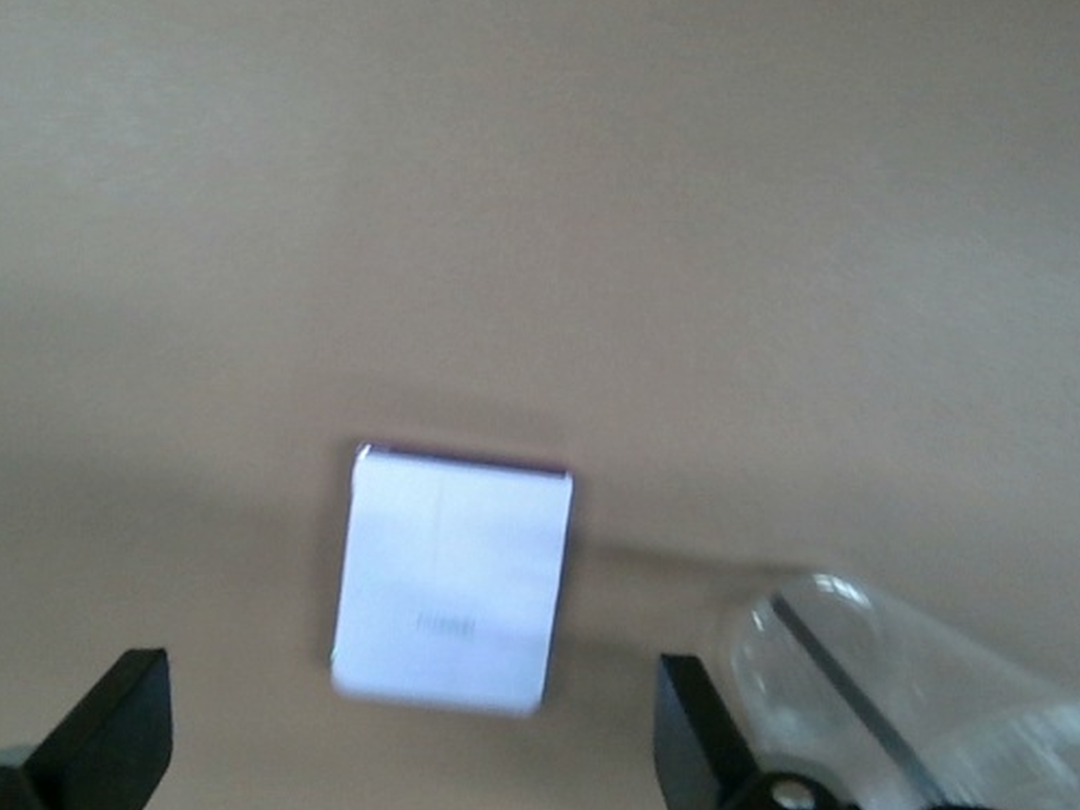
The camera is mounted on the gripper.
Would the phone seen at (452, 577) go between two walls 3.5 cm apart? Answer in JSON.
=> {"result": false}
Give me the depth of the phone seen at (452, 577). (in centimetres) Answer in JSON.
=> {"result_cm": 28.8}
